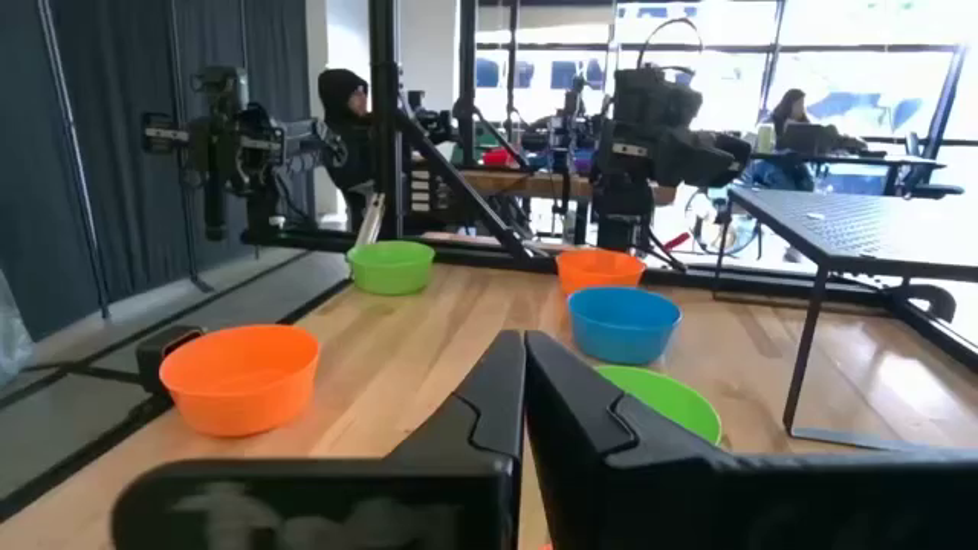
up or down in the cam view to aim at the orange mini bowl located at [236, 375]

down

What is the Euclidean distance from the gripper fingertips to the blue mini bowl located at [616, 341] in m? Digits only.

0.403

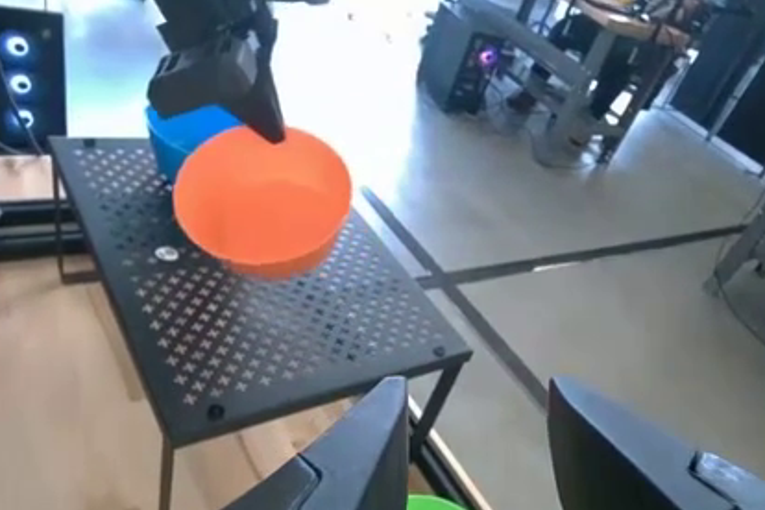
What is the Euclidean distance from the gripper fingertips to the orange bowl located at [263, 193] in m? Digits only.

0.381

